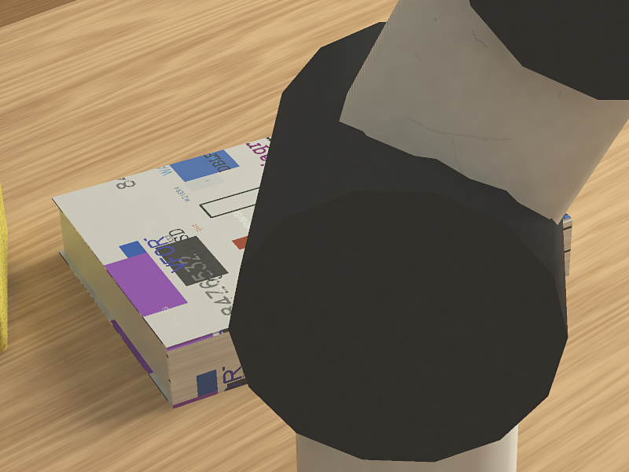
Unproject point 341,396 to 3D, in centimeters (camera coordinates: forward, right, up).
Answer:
(41.3, 0.7, -3.9)

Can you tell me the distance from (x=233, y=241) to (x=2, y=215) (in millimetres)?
110

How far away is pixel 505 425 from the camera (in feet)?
1.35

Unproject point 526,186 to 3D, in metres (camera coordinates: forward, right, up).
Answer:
(0.393, 0.049, 0.011)

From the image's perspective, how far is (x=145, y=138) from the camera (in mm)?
826

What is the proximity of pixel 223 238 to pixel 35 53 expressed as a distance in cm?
25.6

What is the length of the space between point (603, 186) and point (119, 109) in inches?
9.55

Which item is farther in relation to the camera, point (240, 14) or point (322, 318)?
point (240, 14)

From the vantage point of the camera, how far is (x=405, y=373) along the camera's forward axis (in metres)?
0.41

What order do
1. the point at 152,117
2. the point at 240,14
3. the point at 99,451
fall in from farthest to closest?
the point at 240,14 > the point at 152,117 > the point at 99,451

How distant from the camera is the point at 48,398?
658 millimetres

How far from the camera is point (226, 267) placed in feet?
2.23

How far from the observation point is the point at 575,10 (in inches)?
13.87

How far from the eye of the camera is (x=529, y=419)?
0.64 meters

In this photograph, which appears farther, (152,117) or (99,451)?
(152,117)

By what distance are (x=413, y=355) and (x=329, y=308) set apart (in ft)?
0.08

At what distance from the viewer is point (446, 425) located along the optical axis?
1.360 feet

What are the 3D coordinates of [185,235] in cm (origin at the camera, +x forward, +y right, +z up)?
(70.0, -5.2, 0.0)

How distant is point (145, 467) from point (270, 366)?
0.23 m

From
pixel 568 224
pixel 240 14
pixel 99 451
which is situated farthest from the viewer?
pixel 240 14

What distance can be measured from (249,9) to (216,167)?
22.0cm

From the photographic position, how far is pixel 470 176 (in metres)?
0.39
